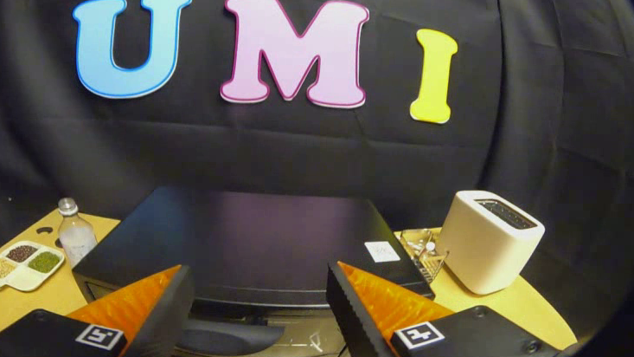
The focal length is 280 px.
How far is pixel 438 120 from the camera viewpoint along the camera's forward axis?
752 mm

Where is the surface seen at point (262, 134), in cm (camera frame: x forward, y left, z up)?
(63.6, 12.4, 11.5)

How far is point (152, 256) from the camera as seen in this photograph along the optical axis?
20.6 cm

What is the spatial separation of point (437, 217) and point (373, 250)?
2.318 feet

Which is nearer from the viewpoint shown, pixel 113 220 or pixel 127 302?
pixel 127 302

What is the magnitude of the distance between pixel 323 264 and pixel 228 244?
88 mm

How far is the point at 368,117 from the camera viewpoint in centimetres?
68.7

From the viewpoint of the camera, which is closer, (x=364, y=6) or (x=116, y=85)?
(x=116, y=85)

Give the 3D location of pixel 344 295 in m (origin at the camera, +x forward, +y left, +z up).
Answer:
(0.116, -0.014, -0.059)

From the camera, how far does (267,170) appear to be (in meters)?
0.672

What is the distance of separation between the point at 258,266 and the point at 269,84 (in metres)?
0.500

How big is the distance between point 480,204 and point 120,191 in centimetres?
81.1

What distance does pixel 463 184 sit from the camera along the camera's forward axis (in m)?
0.865

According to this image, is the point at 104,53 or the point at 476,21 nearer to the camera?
the point at 104,53

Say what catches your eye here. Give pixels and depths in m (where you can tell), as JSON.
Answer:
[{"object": "water bottle", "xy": [74, 231]}, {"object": "dark handle", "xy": [227, 337]}, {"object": "toaster oven", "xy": [238, 246], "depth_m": 0.246}, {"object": "white toaster", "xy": [490, 241], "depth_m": 0.384}]

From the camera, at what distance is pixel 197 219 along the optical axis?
0.277m

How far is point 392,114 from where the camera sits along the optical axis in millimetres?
702

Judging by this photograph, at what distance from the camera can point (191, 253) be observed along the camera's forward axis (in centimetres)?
22.3
